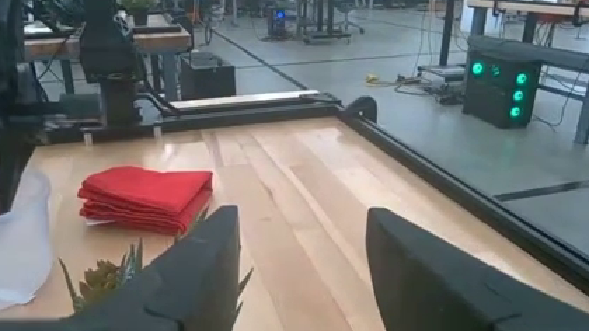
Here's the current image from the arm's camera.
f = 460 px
Question: I want to know how far the spot at pixel (572,41) is from the folded red cloth at (149,195).
Answer: 13.3 ft

Question: depth from camera for the folded red cloth at (149,195)
Answer: 1.6 ft

Question: distance camera the spot at pixel (400,69)
Answer: 14.5 ft

